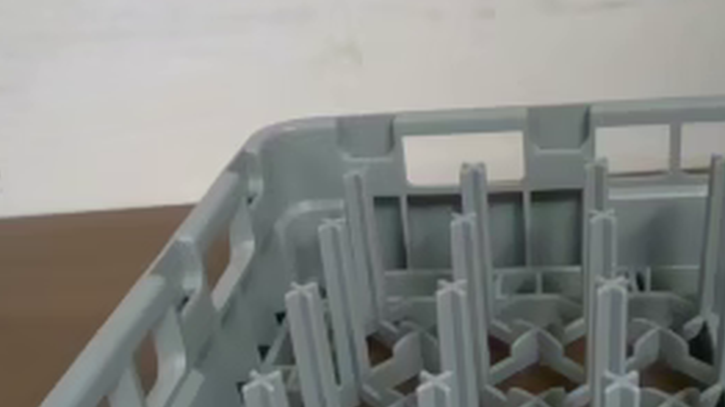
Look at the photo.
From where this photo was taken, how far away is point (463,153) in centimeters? 61.5 cm
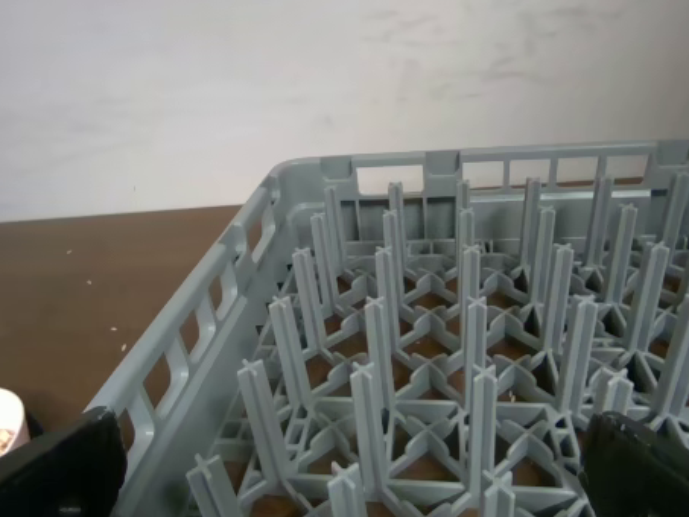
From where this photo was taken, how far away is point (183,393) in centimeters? 26.6 cm
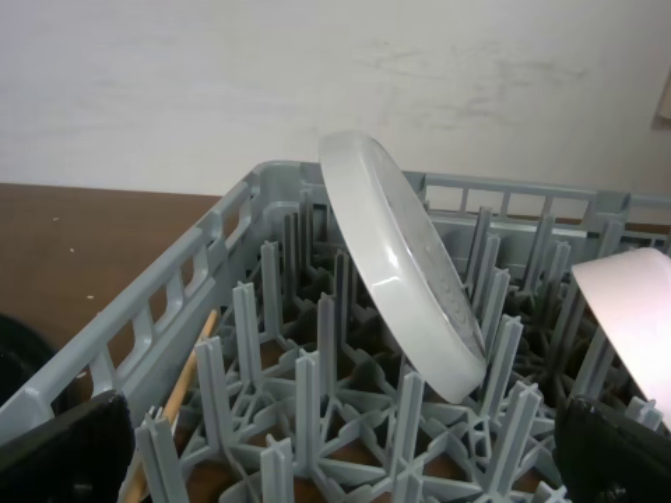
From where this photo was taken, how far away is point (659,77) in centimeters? 51.8 cm
